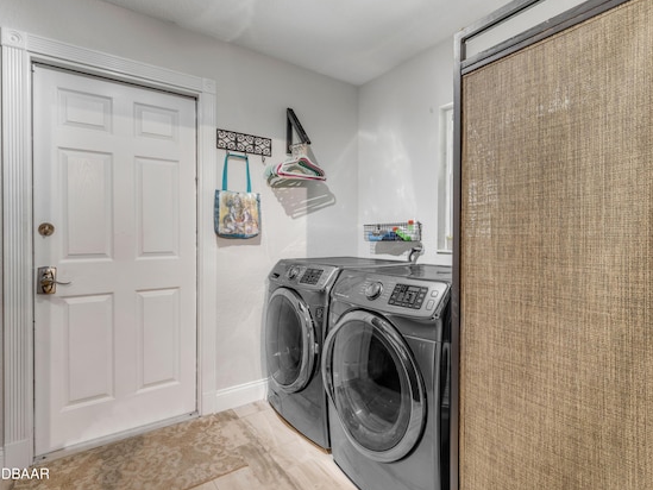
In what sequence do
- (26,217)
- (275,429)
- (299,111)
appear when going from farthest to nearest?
1. (299,111)
2. (275,429)
3. (26,217)

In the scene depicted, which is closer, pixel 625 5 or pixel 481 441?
pixel 625 5

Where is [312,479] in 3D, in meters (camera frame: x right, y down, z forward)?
(-0.07, 1.11, 1.68)

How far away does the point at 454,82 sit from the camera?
1.18 metres

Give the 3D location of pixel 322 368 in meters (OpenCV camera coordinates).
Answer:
(-0.02, 0.60, 1.73)

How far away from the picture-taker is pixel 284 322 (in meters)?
2.23

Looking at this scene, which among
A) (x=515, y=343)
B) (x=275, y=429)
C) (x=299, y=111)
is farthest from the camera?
(x=299, y=111)

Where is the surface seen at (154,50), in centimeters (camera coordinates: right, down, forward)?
(-100, -114, 208)

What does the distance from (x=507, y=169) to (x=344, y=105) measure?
2098 mm

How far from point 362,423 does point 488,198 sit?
3.67 feet

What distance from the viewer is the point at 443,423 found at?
4.06 feet

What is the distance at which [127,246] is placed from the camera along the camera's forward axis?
2058 millimetres

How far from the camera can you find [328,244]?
2.79 metres

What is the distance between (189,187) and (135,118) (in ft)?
1.57

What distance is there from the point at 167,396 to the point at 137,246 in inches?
36.6

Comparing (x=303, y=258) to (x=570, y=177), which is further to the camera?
(x=303, y=258)

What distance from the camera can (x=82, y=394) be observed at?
1.95 metres

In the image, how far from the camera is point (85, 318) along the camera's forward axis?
1.95 meters

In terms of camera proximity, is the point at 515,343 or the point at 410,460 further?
the point at 410,460

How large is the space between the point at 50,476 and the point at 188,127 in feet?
6.44

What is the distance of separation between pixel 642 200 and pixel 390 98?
2140 mm

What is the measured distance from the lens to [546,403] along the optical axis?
92 cm

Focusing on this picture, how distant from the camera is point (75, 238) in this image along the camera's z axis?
1922 millimetres
